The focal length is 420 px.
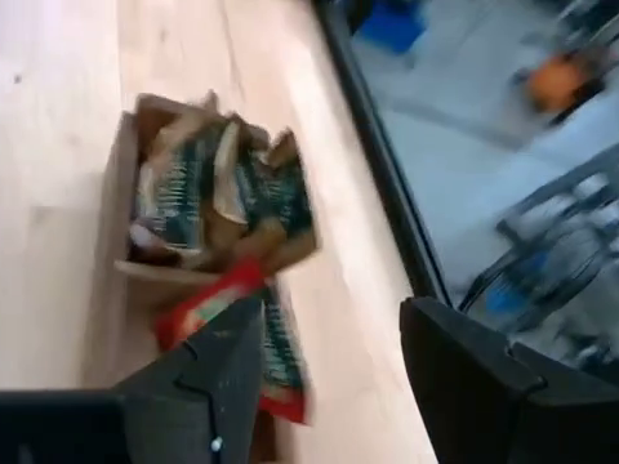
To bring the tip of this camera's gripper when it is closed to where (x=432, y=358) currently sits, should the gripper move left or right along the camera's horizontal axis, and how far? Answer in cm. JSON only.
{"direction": "right", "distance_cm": 1.9}

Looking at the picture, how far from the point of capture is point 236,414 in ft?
0.240

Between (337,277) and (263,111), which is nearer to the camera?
(337,277)

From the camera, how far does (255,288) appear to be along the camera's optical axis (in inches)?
6.38

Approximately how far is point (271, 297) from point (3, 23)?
23.3 centimetres

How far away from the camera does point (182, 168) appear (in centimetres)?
16.7

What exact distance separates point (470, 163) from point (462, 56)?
1.433m

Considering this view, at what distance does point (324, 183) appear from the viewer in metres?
0.332

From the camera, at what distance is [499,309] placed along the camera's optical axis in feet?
5.225

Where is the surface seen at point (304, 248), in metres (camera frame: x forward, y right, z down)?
(0.165, -0.002, 0.006)

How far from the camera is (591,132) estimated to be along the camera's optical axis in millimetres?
3233

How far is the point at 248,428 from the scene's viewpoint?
0.084 meters

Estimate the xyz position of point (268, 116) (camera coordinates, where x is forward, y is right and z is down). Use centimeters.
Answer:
(33.5, -3.3, -9.3)

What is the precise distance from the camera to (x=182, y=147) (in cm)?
17.0

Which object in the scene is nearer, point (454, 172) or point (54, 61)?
point (54, 61)

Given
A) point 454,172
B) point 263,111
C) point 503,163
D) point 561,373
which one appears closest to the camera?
point 561,373

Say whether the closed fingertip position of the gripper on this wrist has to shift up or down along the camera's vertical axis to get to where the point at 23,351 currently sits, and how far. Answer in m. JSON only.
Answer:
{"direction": "down", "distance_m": 0.030}

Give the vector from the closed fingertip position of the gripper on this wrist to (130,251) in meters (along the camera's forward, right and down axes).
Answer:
(0.054, -0.077, -0.011)

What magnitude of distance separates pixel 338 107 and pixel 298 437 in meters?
0.295

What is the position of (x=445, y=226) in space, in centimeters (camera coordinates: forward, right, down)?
(205.3, 65.9, -2.8)

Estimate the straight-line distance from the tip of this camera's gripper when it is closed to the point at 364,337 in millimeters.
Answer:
175

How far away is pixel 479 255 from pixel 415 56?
1.662 meters

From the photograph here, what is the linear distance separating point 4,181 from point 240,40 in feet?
0.788

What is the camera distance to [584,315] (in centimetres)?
210.0

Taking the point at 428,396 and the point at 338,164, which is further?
the point at 338,164

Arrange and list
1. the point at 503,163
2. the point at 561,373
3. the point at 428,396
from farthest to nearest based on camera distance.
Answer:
the point at 503,163, the point at 428,396, the point at 561,373

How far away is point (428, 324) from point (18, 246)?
18.5 cm
